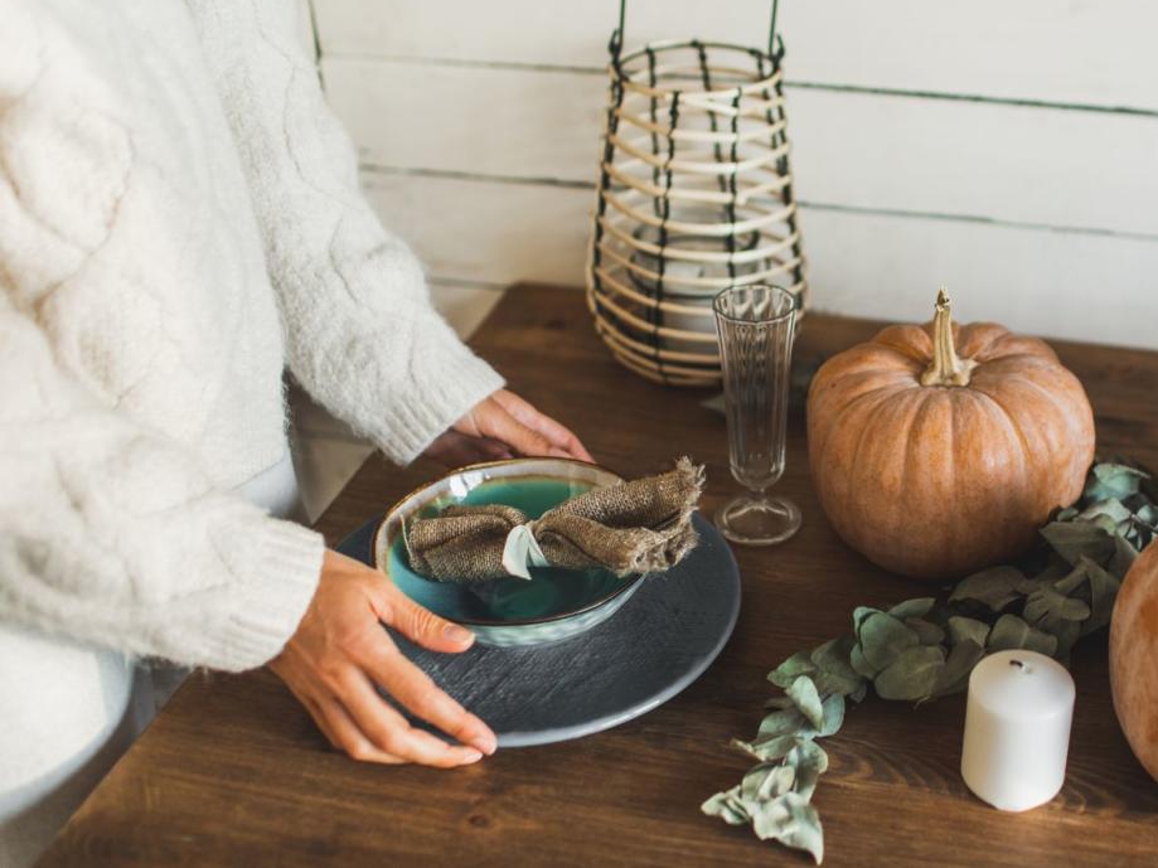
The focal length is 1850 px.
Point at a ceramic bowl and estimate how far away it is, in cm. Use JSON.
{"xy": [509, 596], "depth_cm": 123.4}
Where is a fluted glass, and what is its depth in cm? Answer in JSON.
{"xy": [756, 407], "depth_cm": 131.8}
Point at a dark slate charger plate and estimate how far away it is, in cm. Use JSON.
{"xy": [595, 654], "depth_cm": 121.3}
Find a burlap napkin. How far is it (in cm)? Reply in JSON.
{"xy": [565, 531], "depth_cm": 119.3}
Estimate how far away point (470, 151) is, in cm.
172.0
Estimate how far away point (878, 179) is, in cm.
163.8
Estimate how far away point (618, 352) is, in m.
1.579
